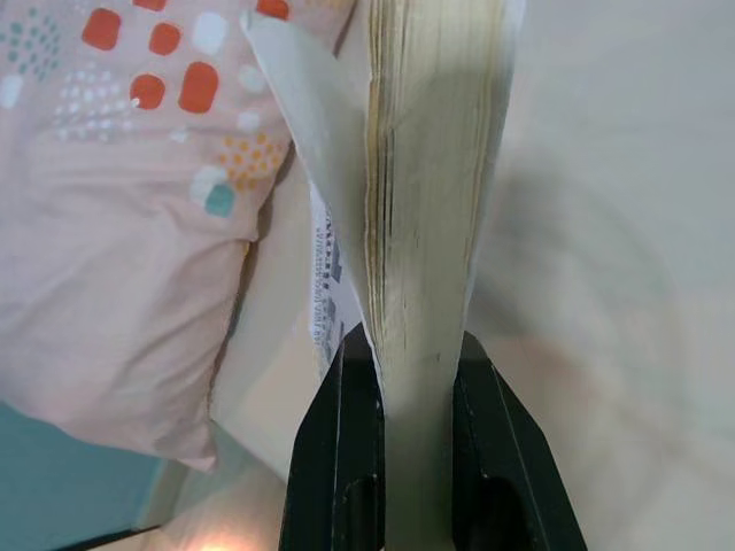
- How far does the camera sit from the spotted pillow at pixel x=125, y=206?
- Approx. 33.7cm.
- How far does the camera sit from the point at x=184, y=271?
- Approx. 35.1cm.
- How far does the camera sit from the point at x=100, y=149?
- Approx. 33.6cm.
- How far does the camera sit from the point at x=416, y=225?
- Approx. 6.6cm.
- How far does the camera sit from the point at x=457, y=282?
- Approx. 6.8cm.
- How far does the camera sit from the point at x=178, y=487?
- Approx. 103.5cm.
